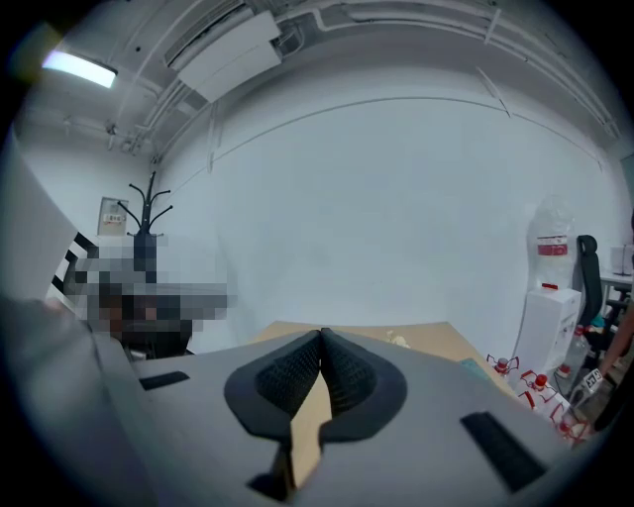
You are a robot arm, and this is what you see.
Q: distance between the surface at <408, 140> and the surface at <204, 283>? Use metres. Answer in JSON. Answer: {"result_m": 2.013}
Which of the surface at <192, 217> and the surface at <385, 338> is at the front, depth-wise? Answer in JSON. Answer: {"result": "surface at <385, 338>"}
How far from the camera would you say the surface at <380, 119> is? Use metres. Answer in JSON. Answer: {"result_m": 0.762}
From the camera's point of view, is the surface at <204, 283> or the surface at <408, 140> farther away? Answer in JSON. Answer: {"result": "surface at <204, 283>"}
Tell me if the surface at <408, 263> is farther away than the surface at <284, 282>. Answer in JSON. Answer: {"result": false}
